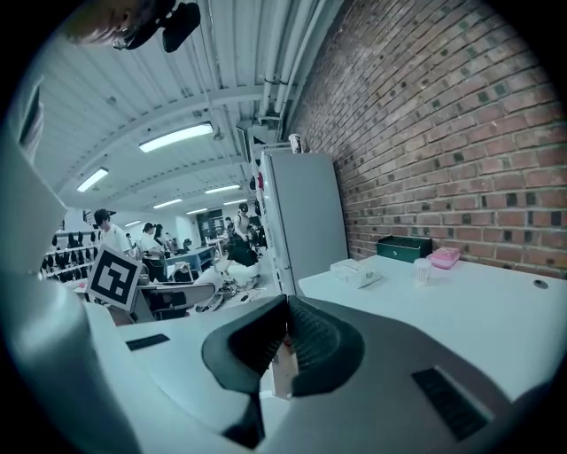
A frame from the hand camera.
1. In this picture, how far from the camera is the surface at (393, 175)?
It's 595 millimetres away.
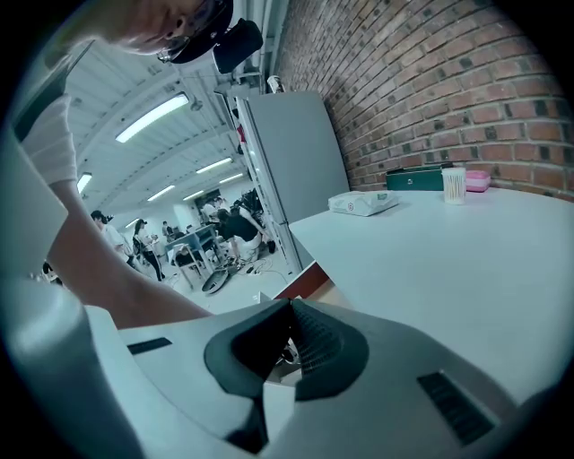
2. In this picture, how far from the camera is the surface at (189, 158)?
It's 3041 millimetres away.
